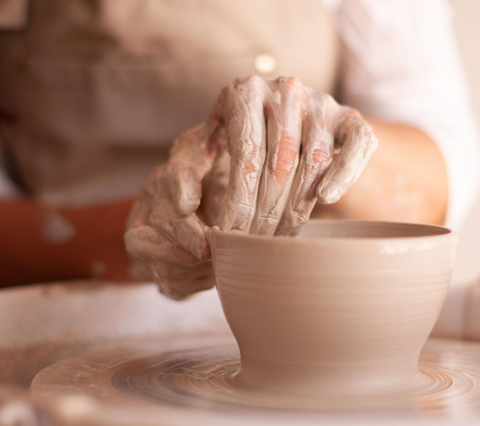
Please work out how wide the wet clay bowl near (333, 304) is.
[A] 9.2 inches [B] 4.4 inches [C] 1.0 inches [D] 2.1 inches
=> B
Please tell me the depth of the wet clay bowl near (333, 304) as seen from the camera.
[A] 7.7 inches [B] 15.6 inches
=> B
